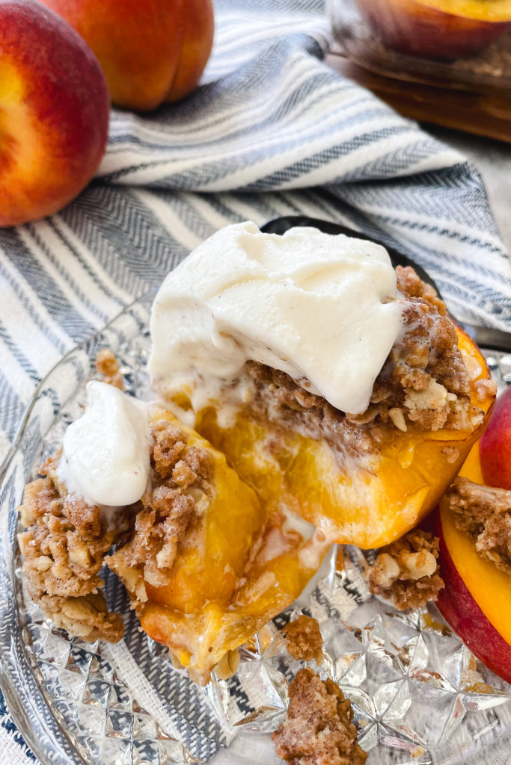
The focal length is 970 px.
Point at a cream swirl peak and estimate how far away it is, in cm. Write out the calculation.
Location: (278, 314)
Edge pixels: (152, 320), (402, 305)
Span in the image = sqrt((402 - 152)**2 + (320 - 305)**2) = 250 px
Actual span ~ 6.3 cm
Depth = focal length * actual span / span in the image = 970 * 6.3 / 250 = 24.4 cm
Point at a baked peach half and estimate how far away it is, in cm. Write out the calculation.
Location: (352, 469)
Edge pixels: (237, 471), (467, 453)
Span in the image = sqrt((467 - 237)**2 + (471 - 453)**2) = 231 px
Actual span ~ 6.0 cm
Depth = focal length * actual span / span in the image = 970 * 6.0 / 231 = 25.2 cm
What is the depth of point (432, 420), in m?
0.235
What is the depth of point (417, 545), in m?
0.257
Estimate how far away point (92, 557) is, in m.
0.240
